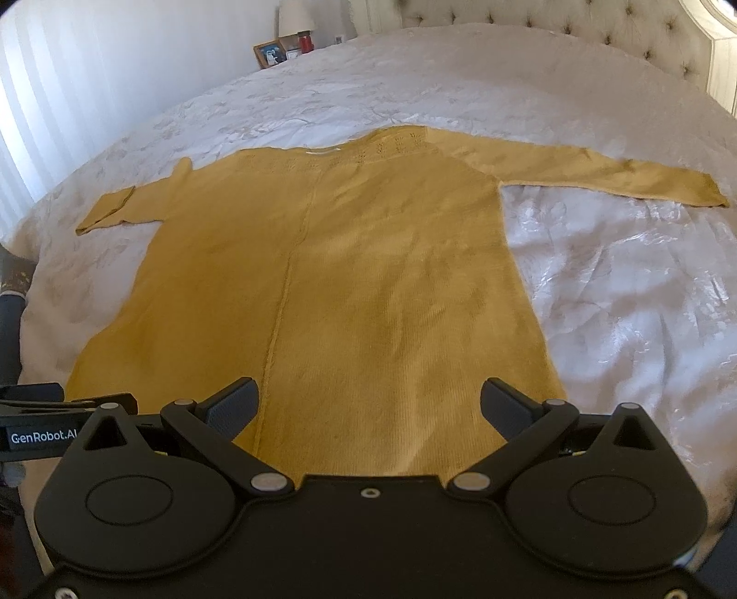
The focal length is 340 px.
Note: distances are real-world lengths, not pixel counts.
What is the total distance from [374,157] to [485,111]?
25.7cm

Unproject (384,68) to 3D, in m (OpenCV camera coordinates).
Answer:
(0.021, -0.624, 0.733)

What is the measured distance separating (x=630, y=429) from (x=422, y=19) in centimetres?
152.1

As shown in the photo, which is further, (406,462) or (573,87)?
(573,87)

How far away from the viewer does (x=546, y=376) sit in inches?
7.79

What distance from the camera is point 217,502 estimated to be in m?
0.048

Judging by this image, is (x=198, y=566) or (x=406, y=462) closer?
(x=198, y=566)

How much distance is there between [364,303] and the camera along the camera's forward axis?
249mm

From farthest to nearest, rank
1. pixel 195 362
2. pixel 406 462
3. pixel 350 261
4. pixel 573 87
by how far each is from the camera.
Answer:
pixel 573 87
pixel 350 261
pixel 195 362
pixel 406 462

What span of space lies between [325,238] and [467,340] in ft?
0.510

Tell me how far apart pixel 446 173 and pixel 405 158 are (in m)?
0.060

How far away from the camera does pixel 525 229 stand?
11.30 inches

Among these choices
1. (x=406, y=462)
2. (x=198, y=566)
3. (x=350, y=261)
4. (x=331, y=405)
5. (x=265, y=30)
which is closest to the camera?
(x=198, y=566)

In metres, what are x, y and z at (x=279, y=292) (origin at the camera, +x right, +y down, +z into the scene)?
(-0.078, -0.013, 0.266)

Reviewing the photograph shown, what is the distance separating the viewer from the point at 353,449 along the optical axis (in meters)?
0.185

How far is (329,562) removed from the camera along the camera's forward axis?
39 mm

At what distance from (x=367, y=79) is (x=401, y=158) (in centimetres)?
46.6

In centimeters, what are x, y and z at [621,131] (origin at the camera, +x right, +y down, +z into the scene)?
(41.7, -30.3, 41.3)

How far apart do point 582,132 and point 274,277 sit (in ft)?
1.648

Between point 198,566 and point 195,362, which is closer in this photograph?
point 198,566

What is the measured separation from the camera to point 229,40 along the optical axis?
3.839ft

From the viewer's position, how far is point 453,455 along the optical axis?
6.97 inches

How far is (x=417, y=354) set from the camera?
0.219 metres
